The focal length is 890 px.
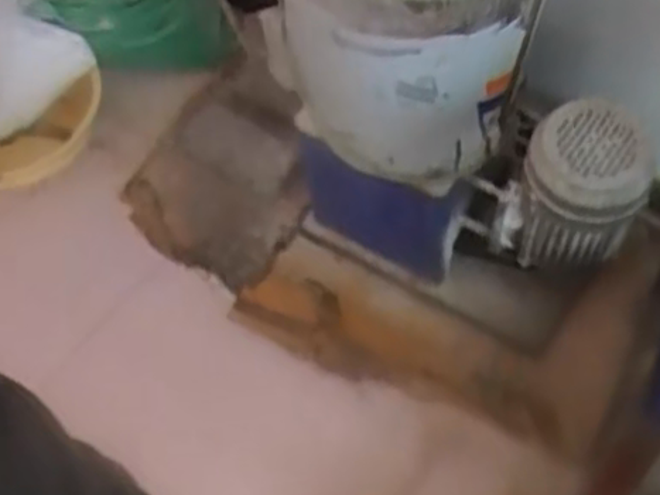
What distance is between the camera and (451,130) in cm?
110.3

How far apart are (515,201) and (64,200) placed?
0.84 meters

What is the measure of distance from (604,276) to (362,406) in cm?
43.0

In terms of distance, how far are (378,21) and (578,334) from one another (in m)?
0.64

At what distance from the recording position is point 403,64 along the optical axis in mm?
952

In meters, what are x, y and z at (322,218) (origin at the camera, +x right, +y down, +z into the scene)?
(-0.010, -0.048, 1.469)

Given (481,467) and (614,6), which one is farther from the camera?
(481,467)

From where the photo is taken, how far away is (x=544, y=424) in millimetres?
1314

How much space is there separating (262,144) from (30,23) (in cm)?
42.6

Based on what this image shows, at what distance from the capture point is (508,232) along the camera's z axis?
4.095ft

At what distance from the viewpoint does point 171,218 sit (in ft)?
5.30

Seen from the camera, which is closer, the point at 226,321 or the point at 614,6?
the point at 614,6

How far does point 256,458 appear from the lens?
4.752 ft

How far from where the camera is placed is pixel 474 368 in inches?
53.35

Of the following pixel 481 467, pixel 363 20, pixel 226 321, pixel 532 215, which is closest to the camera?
pixel 363 20

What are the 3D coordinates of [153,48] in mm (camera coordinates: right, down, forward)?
(-304, -344, 1566)

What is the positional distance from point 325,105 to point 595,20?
0.41 m

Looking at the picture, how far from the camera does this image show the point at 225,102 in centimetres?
164.4

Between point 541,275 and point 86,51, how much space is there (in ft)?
2.81

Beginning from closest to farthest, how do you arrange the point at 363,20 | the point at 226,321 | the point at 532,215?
the point at 363,20
the point at 532,215
the point at 226,321

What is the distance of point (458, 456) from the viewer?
1.36m

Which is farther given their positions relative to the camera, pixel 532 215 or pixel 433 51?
pixel 532 215

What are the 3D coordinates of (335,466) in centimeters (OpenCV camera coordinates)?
(1.0, 35.0, 142.5)
